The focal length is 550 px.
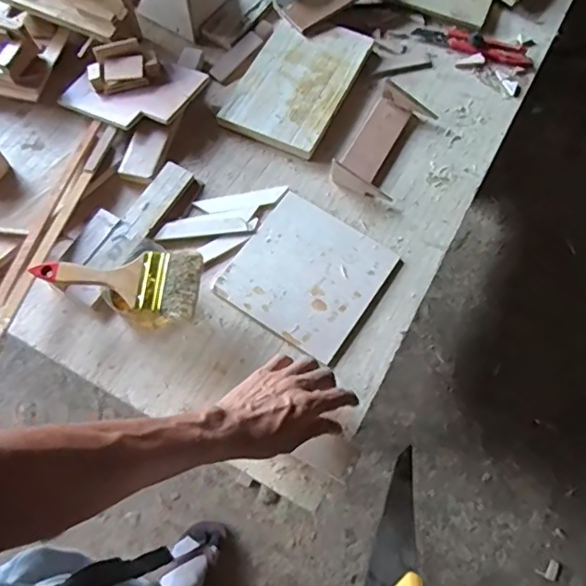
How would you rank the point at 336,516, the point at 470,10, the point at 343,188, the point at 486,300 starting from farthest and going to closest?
the point at 486,300
the point at 336,516
the point at 470,10
the point at 343,188

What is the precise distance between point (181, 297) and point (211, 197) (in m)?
0.189

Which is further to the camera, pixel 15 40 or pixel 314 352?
pixel 15 40

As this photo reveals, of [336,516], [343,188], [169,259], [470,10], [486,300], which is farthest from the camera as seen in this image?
[486,300]

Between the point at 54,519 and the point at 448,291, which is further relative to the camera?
the point at 448,291

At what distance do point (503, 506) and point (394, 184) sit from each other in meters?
0.991

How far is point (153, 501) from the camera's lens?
1.343 m

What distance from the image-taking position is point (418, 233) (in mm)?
728

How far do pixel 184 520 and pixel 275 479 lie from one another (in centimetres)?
84.9

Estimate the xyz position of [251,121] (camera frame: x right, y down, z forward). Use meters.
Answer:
(-0.058, -0.240, 0.774)

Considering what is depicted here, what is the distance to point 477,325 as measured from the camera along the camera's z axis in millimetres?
1560

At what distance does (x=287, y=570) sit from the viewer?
1.298m

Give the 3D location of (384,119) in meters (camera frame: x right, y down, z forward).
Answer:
(0.133, -0.251, 0.799)

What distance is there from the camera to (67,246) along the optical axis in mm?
696

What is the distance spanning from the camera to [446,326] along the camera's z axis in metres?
1.562

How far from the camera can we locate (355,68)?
0.821 metres

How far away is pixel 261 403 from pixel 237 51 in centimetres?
56.2

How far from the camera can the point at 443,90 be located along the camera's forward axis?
2.720ft

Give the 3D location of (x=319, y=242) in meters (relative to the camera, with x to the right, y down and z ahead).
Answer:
(0.034, -0.065, 0.714)

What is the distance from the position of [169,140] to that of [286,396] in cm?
41.6

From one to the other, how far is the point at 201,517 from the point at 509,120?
1098mm

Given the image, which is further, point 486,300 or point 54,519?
point 486,300

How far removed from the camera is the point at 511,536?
1352mm
